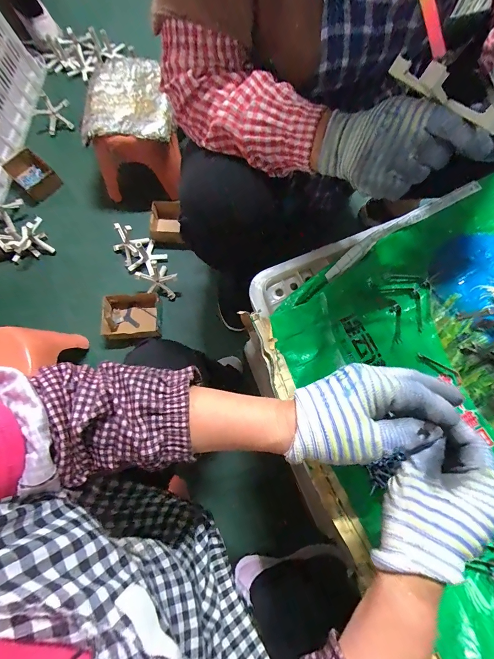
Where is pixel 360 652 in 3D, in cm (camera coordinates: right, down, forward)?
(8.2, 23.3, 22.6)

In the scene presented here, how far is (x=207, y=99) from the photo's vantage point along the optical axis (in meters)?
0.369

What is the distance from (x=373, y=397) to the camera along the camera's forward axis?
0.225m

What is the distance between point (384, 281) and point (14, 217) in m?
1.058

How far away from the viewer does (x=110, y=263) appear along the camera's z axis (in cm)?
93.6

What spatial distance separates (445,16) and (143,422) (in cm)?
58.4

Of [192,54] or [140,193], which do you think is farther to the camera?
[140,193]

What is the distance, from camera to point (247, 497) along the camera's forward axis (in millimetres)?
725

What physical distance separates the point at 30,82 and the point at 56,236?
0.612 meters

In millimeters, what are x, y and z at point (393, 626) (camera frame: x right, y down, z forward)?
(101, 205, 215)

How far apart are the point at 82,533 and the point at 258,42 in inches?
20.44

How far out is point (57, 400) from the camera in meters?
0.256

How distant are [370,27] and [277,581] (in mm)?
866

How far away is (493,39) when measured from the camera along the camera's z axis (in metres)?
0.385

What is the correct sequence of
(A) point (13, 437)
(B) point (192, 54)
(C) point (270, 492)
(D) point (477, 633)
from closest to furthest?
(A) point (13, 437) < (D) point (477, 633) < (B) point (192, 54) < (C) point (270, 492)

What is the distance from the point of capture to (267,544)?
0.680 m

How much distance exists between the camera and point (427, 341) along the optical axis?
0.388 meters

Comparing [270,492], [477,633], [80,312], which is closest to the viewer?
[477,633]

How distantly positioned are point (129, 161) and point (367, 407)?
36.52 inches

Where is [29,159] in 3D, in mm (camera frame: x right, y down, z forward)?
(-681, -533, 977)

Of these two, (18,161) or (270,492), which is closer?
(270,492)

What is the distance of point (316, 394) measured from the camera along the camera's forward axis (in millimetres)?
248

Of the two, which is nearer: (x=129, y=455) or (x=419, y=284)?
(x=129, y=455)
